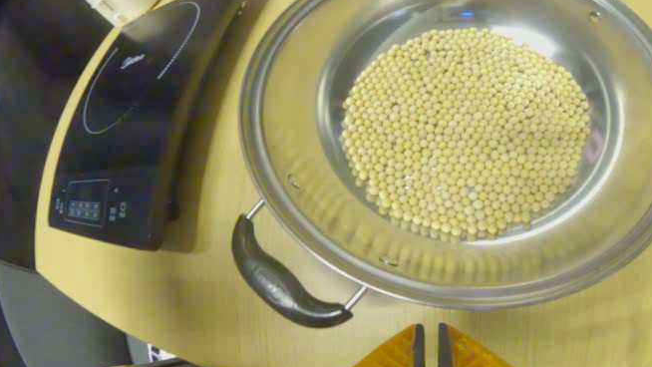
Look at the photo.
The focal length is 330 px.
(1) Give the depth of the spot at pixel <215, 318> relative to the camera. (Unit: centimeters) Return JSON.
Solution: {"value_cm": 25.2}
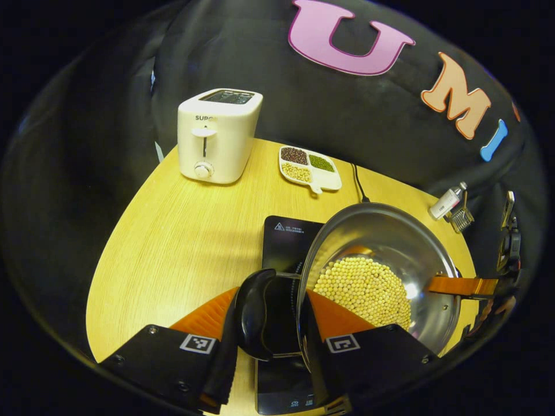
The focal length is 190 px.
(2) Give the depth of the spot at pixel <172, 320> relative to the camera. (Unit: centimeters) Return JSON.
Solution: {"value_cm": 16.0}
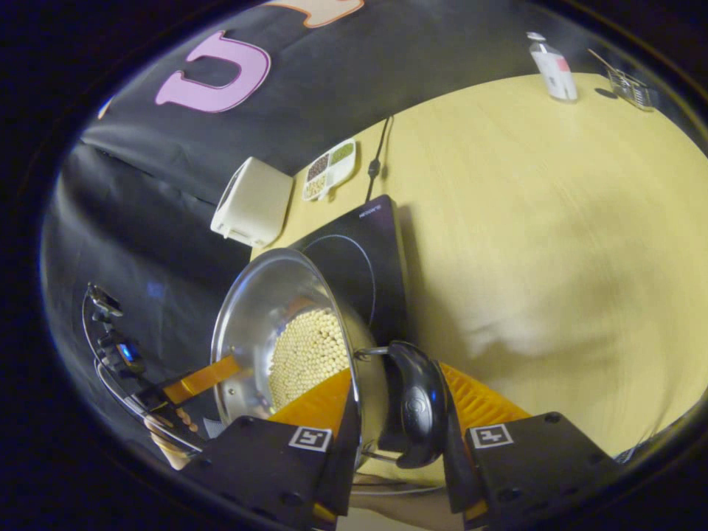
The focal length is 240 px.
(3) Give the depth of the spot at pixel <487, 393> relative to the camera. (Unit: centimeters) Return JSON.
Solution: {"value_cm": 9.0}
